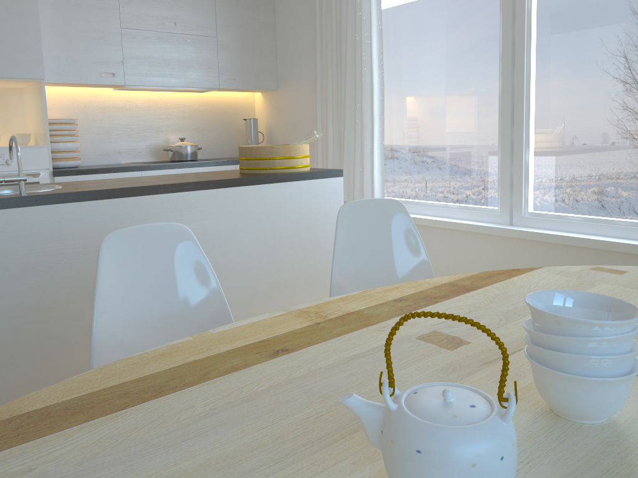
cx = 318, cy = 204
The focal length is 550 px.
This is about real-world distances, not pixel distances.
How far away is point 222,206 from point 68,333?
0.80m

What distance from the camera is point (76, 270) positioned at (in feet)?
6.84

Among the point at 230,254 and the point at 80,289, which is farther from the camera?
the point at 230,254

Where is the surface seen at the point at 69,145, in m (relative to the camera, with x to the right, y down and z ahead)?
(-1.82, -0.43, 4.02)

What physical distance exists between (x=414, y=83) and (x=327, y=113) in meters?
0.78

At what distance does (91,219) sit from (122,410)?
55.7 inches

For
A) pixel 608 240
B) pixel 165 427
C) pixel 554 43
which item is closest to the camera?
pixel 165 427

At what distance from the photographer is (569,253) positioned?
3.06m

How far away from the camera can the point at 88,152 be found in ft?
14.4

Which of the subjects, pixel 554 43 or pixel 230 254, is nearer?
pixel 230 254

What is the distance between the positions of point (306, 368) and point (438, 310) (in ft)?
1.38

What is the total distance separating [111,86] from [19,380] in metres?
2.72

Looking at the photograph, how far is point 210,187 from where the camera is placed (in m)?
2.42

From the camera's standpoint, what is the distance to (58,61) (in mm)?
3828

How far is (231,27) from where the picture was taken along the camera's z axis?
184 inches

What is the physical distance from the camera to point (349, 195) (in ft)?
13.8

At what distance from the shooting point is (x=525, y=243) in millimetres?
3265

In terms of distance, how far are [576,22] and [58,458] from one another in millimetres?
3159

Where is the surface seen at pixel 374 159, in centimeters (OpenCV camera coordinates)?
(40, -33, 403)

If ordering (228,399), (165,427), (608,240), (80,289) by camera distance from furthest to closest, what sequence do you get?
(608,240), (80,289), (228,399), (165,427)

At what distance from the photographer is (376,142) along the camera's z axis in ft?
13.2

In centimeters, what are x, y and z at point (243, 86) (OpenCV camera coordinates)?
(-66, -102, 478)

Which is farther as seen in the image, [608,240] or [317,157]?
[317,157]
